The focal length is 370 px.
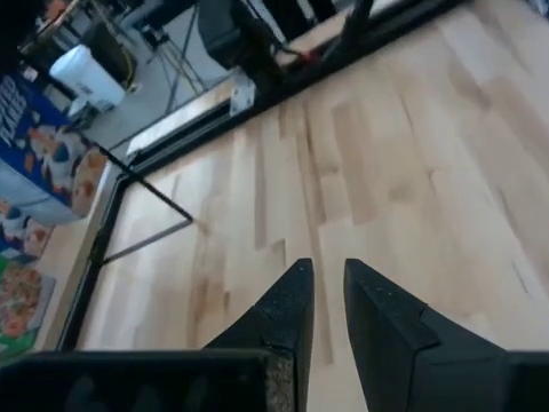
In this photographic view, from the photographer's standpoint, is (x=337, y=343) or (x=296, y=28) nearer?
(x=337, y=343)

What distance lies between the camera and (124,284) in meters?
0.574

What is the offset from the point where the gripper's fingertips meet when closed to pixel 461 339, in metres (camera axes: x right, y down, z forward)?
(0.015, 0.002, -0.049)

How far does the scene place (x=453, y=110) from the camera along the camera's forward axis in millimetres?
409

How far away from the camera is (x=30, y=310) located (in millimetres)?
338

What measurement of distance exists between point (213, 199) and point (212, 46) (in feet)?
0.743

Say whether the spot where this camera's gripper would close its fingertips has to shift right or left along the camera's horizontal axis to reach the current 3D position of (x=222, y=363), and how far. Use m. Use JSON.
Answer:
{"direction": "left", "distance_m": 0.021}

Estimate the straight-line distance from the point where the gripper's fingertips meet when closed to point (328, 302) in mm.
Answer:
265

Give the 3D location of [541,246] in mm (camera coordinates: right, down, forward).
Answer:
(212, 32, 280)

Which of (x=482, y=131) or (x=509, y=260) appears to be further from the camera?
(x=482, y=131)

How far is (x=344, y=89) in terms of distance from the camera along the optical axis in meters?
0.545

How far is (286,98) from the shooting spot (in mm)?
619

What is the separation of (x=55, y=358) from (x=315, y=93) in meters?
0.584

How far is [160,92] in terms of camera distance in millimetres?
3580

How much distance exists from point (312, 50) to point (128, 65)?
13.912 feet

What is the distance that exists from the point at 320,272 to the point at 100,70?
13.822ft

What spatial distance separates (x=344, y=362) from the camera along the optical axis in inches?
12.50

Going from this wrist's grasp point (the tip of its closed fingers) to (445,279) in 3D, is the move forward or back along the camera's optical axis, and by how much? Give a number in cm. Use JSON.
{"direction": "forward", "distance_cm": 20.0}

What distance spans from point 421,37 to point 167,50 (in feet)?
2.844

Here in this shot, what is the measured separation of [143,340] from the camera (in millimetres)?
478

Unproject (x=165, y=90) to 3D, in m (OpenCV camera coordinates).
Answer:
(-1.015, -1.074, 3.526)

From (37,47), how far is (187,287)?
15.285ft

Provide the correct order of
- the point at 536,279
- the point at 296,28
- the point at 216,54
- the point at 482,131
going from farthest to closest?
the point at 296,28
the point at 216,54
the point at 482,131
the point at 536,279

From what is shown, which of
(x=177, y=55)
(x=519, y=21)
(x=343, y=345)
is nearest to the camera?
(x=343, y=345)

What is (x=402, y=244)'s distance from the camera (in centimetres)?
35.1

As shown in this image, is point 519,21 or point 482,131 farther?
point 519,21

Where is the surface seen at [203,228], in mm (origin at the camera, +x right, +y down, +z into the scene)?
(-103, 33, 544)
